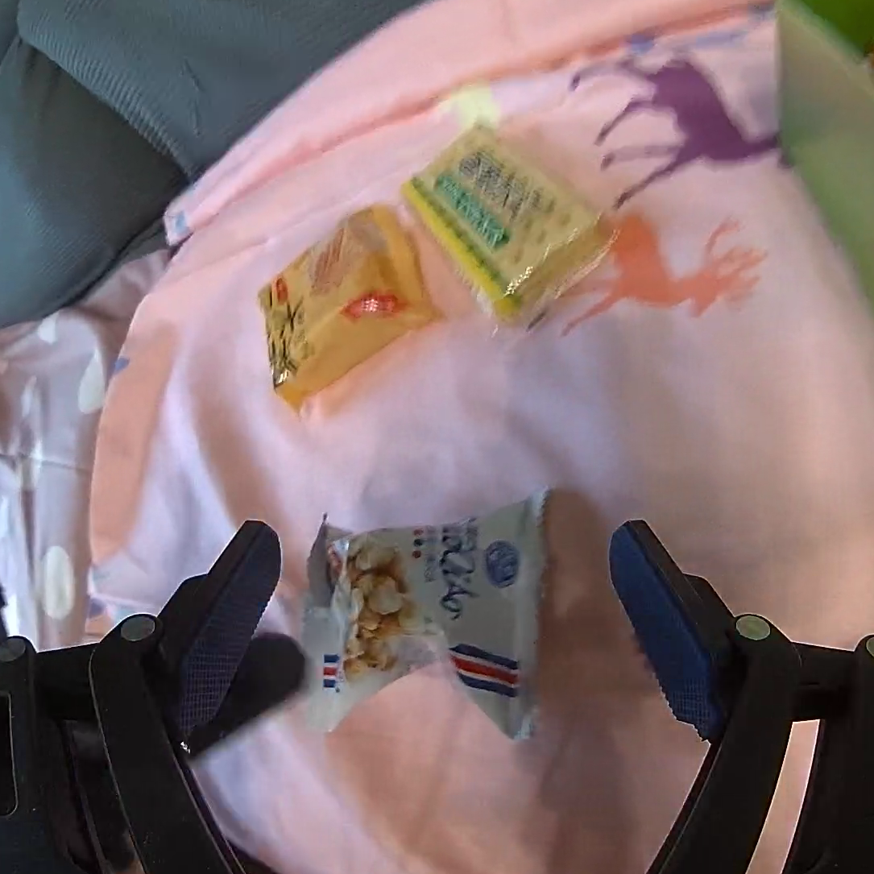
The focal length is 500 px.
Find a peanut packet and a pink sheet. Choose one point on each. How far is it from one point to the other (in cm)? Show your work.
Peanut packet: pixel (354, 293), depth ≈ 19.2 cm
Pink sheet: pixel (713, 388), depth ≈ 13.5 cm
Gap in the image plane ≈ 12.3 cm
Depth gap = 19.2 - 13.5 = 5.7 cm
Total distance = sqrt(gap in the image plane^2 + depth gap^2) = sqrt(12.3^2 + 5.7^2) = 13.6 cm
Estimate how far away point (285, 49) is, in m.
0.268
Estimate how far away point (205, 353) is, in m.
0.292
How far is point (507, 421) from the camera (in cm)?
16.8
